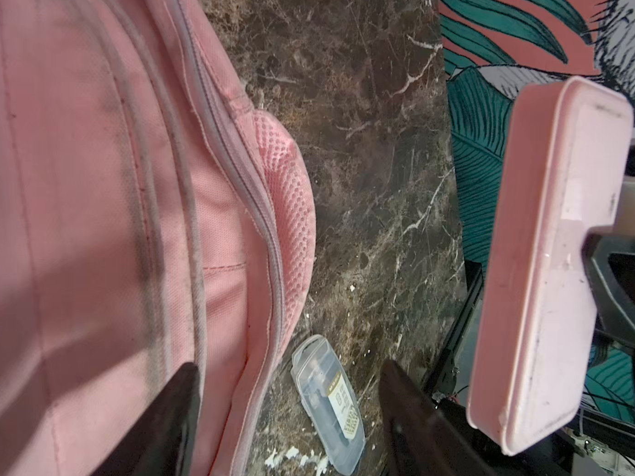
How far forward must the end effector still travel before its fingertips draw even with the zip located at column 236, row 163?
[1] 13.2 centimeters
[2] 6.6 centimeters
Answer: 2
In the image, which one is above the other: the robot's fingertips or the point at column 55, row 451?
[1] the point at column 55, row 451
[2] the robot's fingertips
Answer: 2
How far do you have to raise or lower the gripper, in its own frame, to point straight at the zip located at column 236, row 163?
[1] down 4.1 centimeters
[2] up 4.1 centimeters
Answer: 2
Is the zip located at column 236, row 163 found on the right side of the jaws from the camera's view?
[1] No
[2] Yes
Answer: 1
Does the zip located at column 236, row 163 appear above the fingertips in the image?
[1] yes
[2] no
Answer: 1
